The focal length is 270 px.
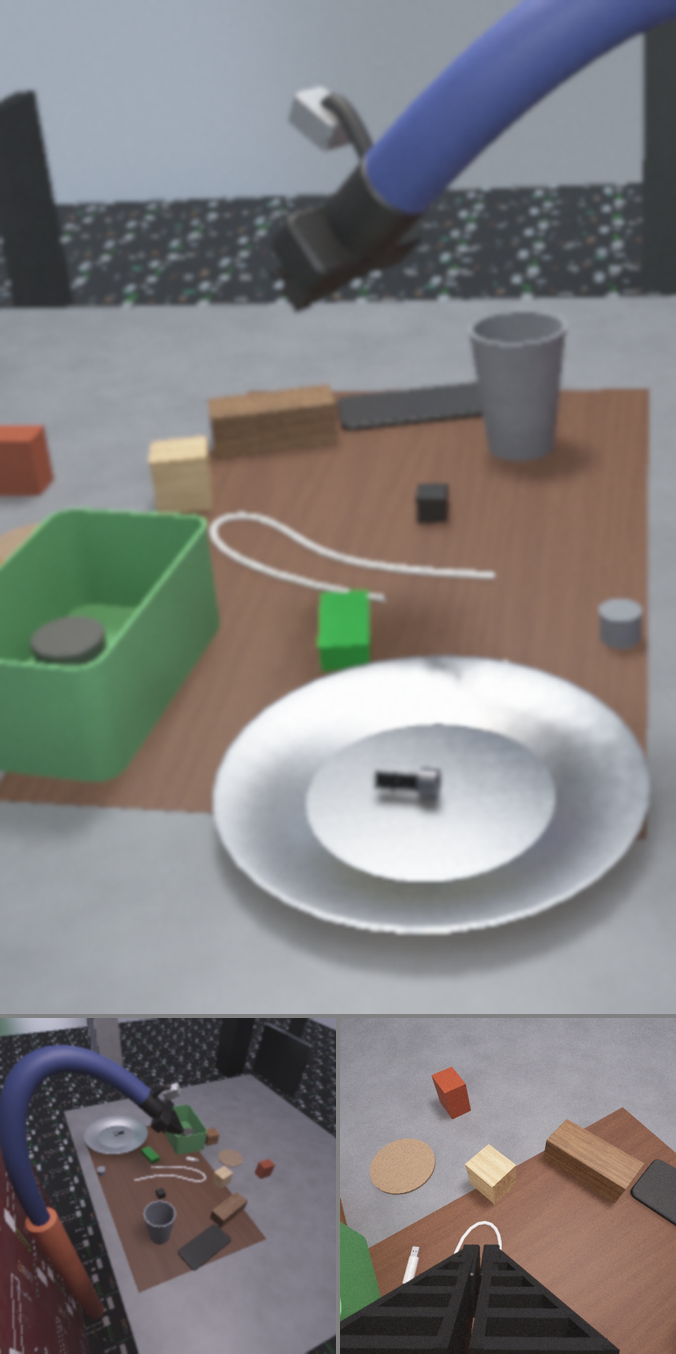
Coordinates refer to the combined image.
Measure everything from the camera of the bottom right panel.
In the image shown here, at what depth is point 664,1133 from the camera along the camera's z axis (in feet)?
1.336

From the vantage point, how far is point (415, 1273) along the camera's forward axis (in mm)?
311

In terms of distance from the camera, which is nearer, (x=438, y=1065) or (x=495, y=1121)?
(x=495, y=1121)

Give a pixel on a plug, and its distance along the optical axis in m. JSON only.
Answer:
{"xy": [411, 1264], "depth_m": 0.309}

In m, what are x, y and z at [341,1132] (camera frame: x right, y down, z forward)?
(-0.268, -0.086, 0.422)

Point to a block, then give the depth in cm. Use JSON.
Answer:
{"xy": [491, 1173], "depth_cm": 32.1}

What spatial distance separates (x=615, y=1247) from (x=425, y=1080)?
1.355 ft

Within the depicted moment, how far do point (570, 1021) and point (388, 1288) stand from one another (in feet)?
1.904

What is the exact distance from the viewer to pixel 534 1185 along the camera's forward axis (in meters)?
0.370

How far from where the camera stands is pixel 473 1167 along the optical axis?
32.5 cm

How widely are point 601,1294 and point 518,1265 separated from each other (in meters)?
0.247

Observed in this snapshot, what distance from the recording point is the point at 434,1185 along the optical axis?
373 mm

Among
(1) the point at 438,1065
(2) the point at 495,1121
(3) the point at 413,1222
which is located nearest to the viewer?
(3) the point at 413,1222

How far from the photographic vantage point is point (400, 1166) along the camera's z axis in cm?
38.4

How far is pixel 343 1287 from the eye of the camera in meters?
0.238

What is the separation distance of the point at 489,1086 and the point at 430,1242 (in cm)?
28.5

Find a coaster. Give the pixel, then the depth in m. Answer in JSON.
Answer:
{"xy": [402, 1166], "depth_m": 0.384}

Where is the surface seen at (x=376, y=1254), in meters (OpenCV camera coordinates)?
(-0.165, 0.085, 0.328)

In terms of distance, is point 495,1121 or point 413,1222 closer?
point 413,1222

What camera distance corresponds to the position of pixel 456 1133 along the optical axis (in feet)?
1.365
